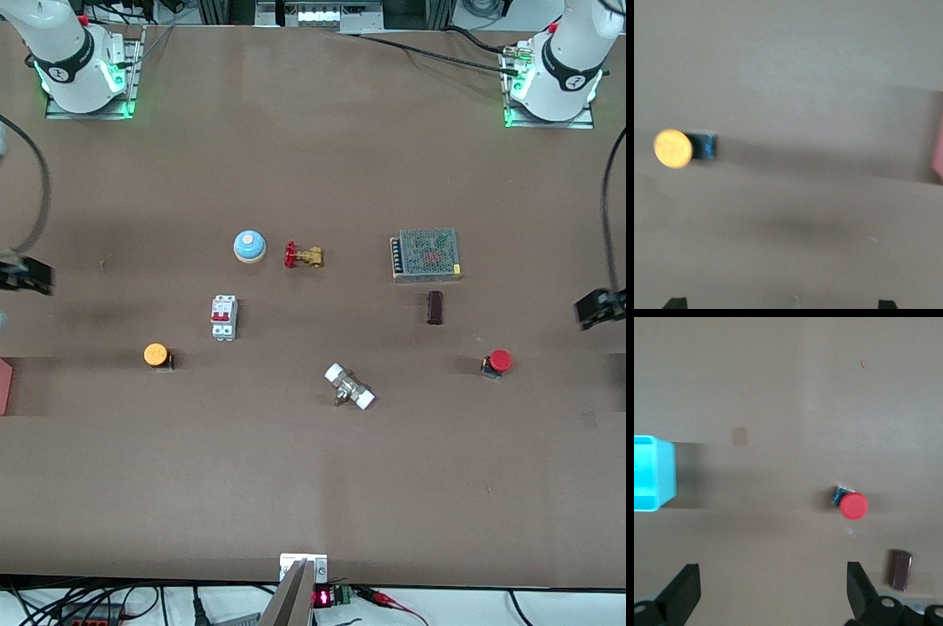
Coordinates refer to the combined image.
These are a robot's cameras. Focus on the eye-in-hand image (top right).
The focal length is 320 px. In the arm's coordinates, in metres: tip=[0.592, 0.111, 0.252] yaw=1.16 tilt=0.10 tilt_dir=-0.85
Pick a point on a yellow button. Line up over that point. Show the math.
Yellow button: at (673, 148)
Where the gripper would land: (805, 196)
Gap right in the image ≈ -0.131 m
Gap up in the image ≈ 0.068 m
Image right, in the arm's axes = (cos(yaw), sin(yaw)) = (cos(1.16), sin(1.16)) = (0.399, 0.917)
Image up, in the arm's axes = (-sin(yaw), cos(yaw)) = (-0.917, 0.399)
Move = gap right × image right + gap up × image up = -0.131 × (0.399, 0.917) + 0.068 × (-0.917, 0.399) = (-0.115, -0.093) m
Goal = tip + move = (0.592, 0.111) + (-0.115, -0.093) = (0.477, 0.018) m
Distance to move = √((-0.115)² + (-0.093)²) = 0.148 m
Lined up before moving (within 0.02 m)? 0.148 ≥ 0.02, so no
